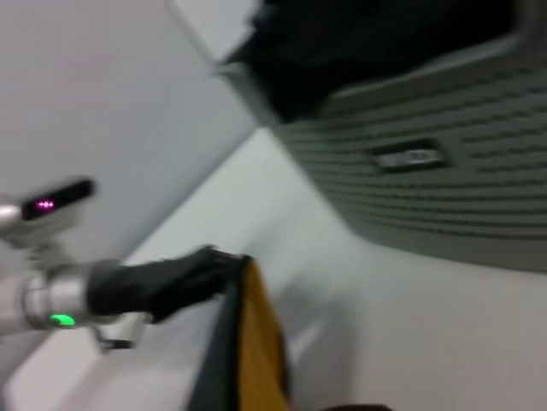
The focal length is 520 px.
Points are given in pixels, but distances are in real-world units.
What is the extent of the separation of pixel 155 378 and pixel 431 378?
30.5 cm

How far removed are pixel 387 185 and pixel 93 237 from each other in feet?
2.034

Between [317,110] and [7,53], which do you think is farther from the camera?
[7,53]

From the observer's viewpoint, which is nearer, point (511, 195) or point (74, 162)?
point (511, 195)

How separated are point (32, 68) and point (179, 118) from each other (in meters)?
0.234

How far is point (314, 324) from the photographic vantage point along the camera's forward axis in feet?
1.403

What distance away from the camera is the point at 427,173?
31.2 centimetres

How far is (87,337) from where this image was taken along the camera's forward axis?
70.8 centimetres

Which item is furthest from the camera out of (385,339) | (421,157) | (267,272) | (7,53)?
(7,53)

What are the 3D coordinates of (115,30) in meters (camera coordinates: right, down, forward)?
(-0.263, -0.285, 0.842)

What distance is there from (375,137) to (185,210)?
600 millimetres

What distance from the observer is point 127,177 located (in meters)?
0.865

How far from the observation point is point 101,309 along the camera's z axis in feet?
1.331

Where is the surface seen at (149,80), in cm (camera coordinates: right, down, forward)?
(-21.8, -21.2, 87.3)

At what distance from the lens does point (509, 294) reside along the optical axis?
0.329 meters

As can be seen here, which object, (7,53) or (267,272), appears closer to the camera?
(267,272)

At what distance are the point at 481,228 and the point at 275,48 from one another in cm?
16.6

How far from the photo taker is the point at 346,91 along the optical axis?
0.949 feet

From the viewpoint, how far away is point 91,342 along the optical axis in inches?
27.14

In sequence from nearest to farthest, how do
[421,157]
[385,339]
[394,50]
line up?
1. [394,50]
2. [421,157]
3. [385,339]

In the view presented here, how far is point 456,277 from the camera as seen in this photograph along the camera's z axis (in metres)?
0.366

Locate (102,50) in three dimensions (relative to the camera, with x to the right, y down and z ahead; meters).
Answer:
(-0.282, -0.249, 0.833)

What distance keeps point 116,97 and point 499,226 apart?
27.37 inches
